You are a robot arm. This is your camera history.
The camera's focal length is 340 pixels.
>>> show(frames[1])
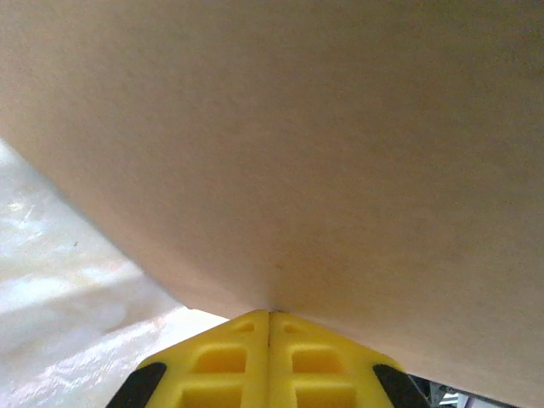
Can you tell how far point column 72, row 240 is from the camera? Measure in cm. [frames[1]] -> 13.2 centimeters.
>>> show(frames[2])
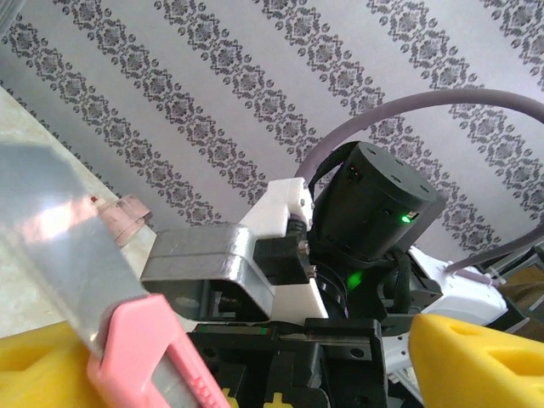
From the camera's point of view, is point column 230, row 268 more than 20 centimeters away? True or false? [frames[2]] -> False.
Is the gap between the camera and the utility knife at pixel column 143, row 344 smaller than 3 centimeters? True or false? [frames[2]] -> False.
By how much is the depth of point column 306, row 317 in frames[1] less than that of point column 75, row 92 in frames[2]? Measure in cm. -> 57.7 centimeters.
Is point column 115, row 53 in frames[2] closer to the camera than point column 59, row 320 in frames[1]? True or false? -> False.
